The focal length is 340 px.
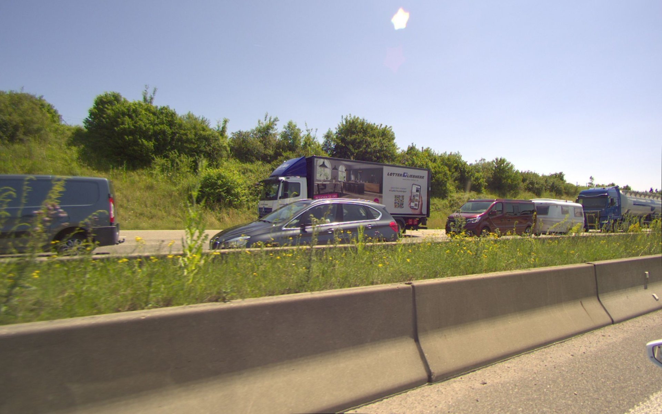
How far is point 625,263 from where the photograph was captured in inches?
216

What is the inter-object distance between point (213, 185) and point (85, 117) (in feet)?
40.0

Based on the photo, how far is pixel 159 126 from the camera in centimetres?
2734

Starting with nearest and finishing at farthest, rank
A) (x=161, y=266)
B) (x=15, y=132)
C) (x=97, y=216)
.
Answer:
(x=161, y=266)
(x=97, y=216)
(x=15, y=132)

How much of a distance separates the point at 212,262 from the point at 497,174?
2043 inches

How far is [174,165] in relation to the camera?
2715cm

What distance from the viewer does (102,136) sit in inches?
1029

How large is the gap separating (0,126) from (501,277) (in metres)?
32.0

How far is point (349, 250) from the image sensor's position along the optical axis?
15.1ft

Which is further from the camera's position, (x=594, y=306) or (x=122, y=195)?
(x=122, y=195)

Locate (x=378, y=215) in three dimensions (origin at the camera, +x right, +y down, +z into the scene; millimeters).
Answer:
(1129, 137, 8502)

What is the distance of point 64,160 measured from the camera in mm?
23849

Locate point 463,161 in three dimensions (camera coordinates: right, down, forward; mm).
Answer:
(17168, -6131, 44793)

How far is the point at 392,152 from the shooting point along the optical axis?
38.3 metres

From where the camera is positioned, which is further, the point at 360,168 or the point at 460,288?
the point at 360,168

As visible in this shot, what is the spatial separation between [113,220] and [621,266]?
405 inches

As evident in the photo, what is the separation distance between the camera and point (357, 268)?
3.60m

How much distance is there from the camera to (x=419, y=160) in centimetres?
3975

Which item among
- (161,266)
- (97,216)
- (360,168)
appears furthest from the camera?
(360,168)

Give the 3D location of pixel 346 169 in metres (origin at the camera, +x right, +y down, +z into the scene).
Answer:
(0.62, -1.80, 16.05)

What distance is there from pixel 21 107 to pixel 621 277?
112ft

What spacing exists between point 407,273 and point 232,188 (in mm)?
23578

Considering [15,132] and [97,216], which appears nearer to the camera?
[97,216]
